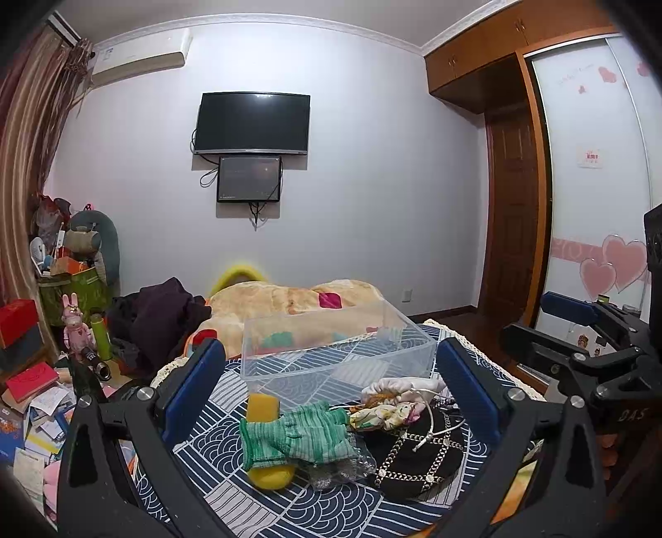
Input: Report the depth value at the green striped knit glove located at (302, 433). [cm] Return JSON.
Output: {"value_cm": 20.4}
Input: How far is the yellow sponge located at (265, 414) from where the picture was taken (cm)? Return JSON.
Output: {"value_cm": 23.3}
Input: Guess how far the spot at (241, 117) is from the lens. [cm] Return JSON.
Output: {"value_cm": 134.9}
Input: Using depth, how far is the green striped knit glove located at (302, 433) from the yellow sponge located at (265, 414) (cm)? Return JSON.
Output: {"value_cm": 5.2}
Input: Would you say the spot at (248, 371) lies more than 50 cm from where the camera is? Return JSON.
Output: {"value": false}
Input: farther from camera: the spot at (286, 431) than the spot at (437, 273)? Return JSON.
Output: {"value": false}
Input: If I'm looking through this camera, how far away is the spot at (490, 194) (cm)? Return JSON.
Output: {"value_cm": 205.3}
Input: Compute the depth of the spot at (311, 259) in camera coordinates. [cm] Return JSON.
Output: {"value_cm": 175.4}
